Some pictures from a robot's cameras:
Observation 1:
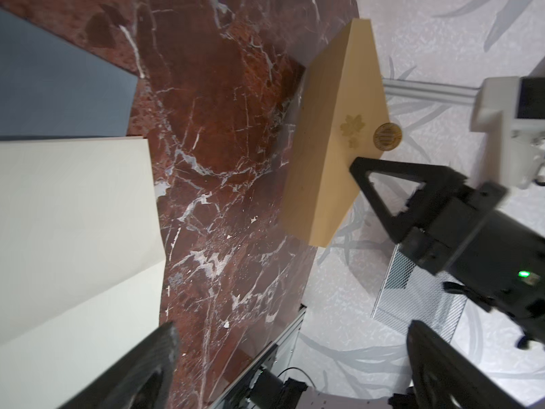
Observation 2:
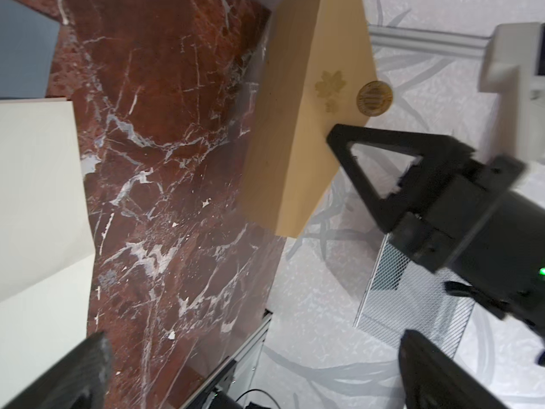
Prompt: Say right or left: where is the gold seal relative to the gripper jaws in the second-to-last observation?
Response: right

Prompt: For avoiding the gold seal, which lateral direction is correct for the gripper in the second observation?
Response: left

